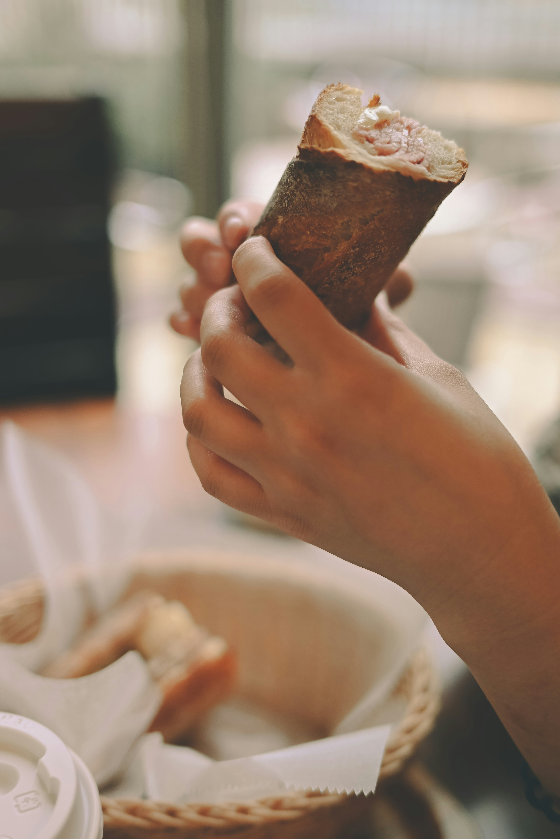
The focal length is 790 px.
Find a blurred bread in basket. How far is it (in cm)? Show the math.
Location: (165, 658)
Edge pixels: (86, 631), (232, 686)
Size in pixels = sqrt((232 - 86)^2 + (686 - 631)^2) = 156 px
True size: about 8.5 cm
Distance from the camera = focal length * true size / size in pixels = 790 * 8.5 / 156 = 43.0 cm
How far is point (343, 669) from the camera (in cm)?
45.0
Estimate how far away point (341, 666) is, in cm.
45.2
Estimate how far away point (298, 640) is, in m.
0.467
